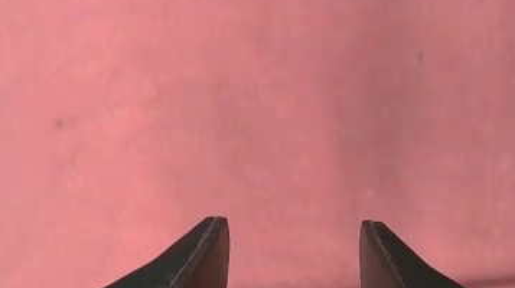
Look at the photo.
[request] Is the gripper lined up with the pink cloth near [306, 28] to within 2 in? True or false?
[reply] true
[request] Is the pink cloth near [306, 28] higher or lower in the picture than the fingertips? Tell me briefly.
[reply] The pink cloth near [306, 28] is higher in the picture.
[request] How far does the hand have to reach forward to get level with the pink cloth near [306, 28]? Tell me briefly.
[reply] 4.6 in ahead.
